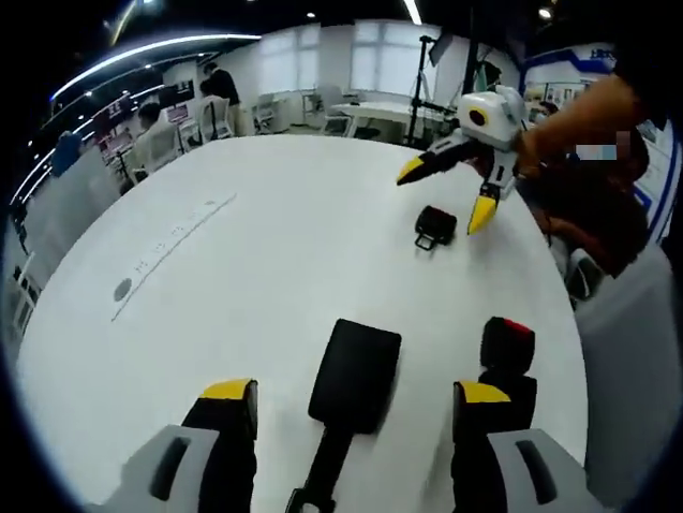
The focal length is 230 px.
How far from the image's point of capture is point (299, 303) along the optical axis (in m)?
0.204

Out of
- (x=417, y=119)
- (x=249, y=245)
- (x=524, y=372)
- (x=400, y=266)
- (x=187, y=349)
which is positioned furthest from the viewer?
(x=417, y=119)

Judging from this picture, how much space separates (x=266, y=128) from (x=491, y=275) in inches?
174.06

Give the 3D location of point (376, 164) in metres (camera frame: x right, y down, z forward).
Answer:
(0.075, -0.201, 0.464)

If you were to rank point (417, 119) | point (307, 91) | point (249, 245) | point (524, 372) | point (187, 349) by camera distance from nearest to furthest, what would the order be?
point (524, 372) < point (187, 349) < point (249, 245) < point (417, 119) < point (307, 91)

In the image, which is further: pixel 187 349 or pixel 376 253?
pixel 376 253

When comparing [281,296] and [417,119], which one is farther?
[417,119]

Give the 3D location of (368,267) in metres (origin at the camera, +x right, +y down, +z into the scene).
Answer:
(0.028, 0.012, 0.238)

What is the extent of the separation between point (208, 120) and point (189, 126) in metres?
0.442

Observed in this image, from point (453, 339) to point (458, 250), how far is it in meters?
0.130

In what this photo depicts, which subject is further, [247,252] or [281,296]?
[247,252]

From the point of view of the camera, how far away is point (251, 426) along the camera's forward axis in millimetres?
74

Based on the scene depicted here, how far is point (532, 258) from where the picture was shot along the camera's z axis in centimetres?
25.8

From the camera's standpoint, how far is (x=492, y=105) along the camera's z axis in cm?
17.0

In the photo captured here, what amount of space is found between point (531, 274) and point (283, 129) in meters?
4.605

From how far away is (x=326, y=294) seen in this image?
0.212 metres

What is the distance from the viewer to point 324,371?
133mm

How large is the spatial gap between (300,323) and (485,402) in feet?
0.509

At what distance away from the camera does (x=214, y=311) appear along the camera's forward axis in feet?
0.634

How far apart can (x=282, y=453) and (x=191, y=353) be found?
11.8 centimetres

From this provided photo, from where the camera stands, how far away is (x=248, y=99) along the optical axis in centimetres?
335.2

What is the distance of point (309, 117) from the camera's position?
3.826m

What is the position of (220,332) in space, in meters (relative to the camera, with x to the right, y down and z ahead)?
(-0.111, 0.066, 0.178)
